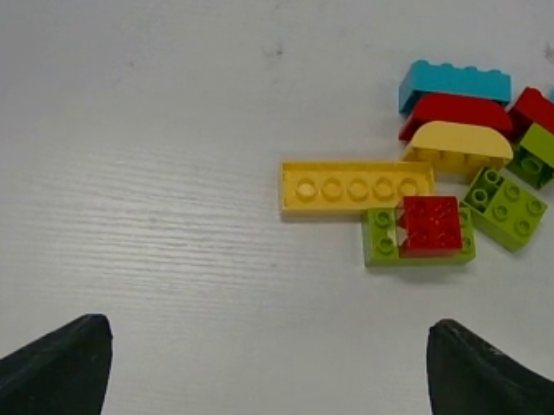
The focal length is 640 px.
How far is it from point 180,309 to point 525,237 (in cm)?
20.8

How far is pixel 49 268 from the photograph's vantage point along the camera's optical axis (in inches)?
14.27

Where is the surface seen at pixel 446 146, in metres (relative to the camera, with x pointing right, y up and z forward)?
(0.100, 0.036, 0.378)

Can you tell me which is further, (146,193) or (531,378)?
(146,193)

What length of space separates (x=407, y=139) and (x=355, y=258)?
83mm

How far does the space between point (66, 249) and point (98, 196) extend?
0.04 meters

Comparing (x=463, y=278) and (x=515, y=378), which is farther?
(x=463, y=278)

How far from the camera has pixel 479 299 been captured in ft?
1.25

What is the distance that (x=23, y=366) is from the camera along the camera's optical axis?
10.8cm

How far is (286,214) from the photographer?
0.39m

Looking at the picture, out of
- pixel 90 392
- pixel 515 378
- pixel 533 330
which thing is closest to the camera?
pixel 515 378

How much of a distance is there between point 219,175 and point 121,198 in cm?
6.0

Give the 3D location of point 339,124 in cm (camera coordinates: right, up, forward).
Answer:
(4.0, 5.2, 41.1)

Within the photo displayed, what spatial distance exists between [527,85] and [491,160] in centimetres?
8.5

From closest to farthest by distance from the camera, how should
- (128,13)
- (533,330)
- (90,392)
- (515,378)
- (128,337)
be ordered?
(515,378) < (90,392) < (128,337) < (533,330) < (128,13)

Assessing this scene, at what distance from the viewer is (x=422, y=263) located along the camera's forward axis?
0.38m

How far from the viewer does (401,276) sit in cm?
38.1

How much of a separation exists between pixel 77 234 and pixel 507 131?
26.3cm

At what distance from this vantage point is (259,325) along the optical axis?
363 millimetres

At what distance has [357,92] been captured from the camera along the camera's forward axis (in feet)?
1.38

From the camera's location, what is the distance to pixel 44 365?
110 mm

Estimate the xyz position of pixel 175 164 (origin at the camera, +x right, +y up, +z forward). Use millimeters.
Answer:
(-61, 26, 391)

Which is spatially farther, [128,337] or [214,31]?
[214,31]
